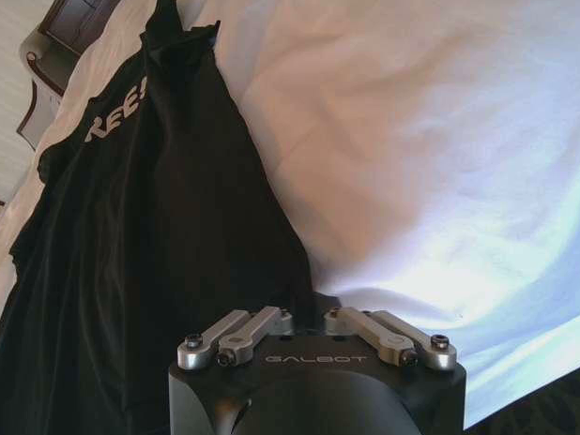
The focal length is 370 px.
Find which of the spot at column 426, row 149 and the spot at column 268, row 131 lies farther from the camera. The spot at column 268, row 131
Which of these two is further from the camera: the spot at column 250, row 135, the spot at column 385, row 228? The spot at column 250, row 135
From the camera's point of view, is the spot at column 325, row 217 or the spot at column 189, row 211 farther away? The spot at column 189, row 211
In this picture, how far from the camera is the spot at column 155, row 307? 0.276 m
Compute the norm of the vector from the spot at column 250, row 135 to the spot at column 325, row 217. 0.112 m
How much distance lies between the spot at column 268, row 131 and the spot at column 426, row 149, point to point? 0.129 m
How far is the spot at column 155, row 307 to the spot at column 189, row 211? 0.079 m
